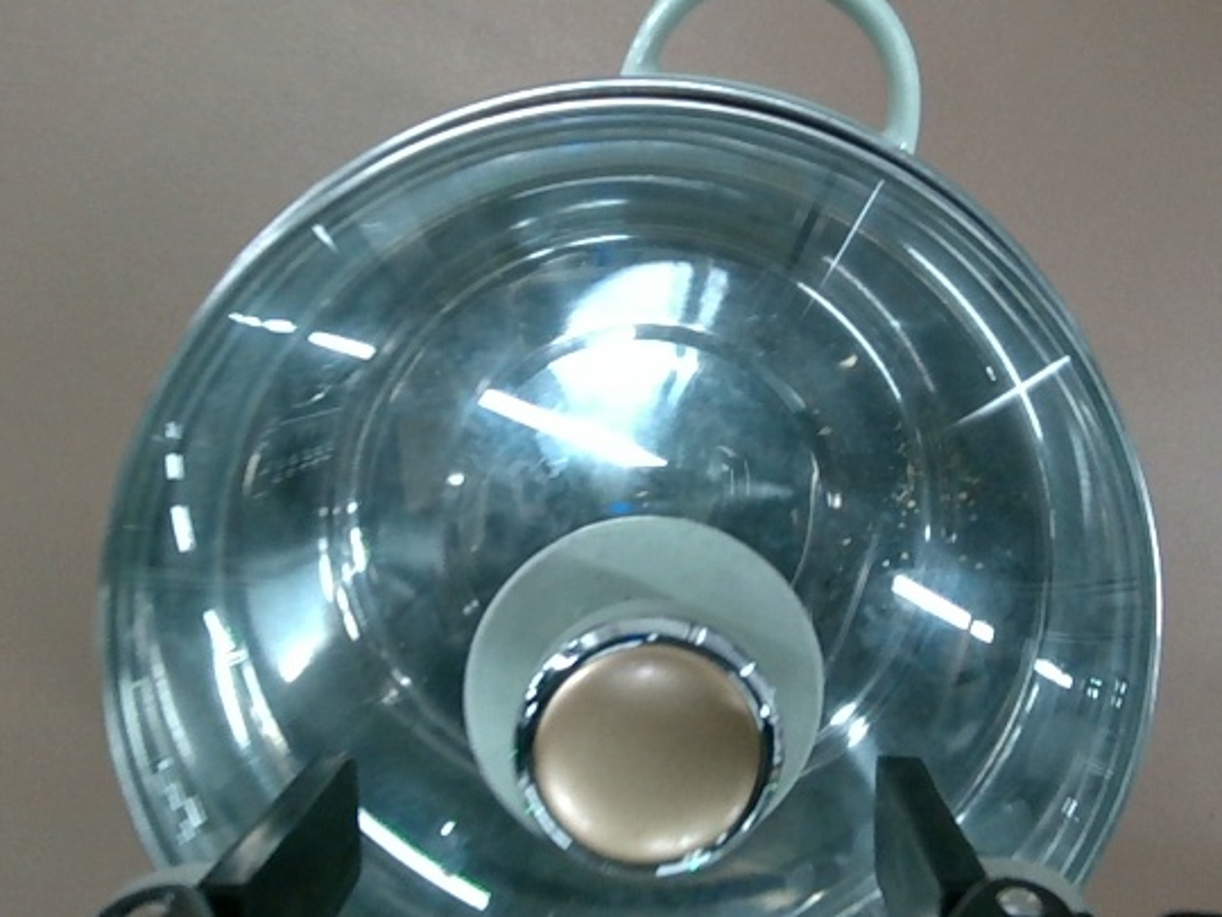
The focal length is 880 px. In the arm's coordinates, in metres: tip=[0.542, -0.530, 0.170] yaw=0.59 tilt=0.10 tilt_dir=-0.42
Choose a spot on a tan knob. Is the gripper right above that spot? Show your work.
Tan knob: pixel (648, 752)
Where the gripper would land: (619, 776)
Error right in the image: about 0.006 m
Error up in the image: about 0.016 m
Image right, in the arm's axes = (cos(yaw), sin(yaw)) = (cos(0.59), sin(0.59)) = (0.831, 0.556)
Image up, in the arm's axes = (-sin(yaw), cos(yaw)) = (-0.556, 0.831)
Move = error right * image right + error up * image up = 0.006 * (0.831, 0.556) + 0.016 * (-0.556, 0.831) = (-0.004, 0.017) m
Target = tip + move = (0.542, -0.530) + (-0.004, 0.017) = (0.538, -0.513) m
Length of the move = sqrt((-0.004)^2 + 0.017^2) = 0.017 m
Lined up (within 0.02 m)? 0.017 < 0.02, so yes
